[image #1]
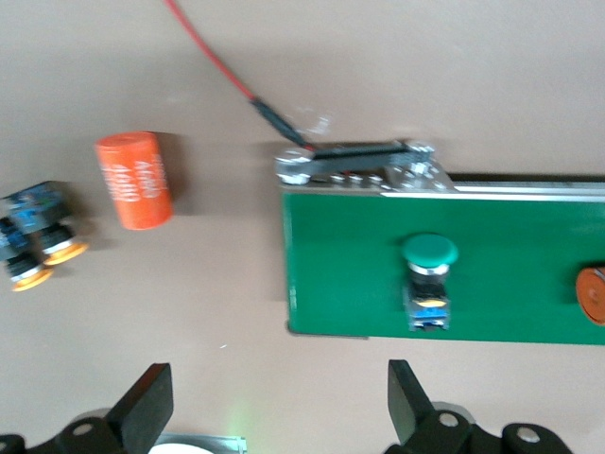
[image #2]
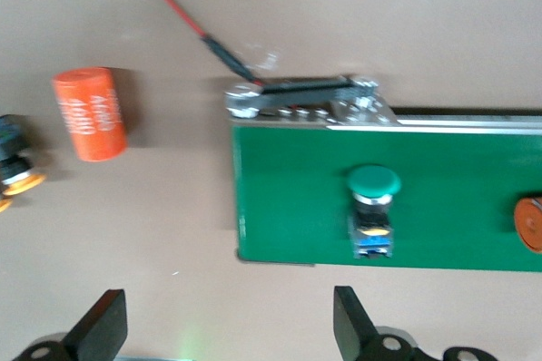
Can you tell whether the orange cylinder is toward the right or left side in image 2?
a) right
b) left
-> b)
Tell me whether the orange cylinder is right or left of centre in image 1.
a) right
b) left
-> b)
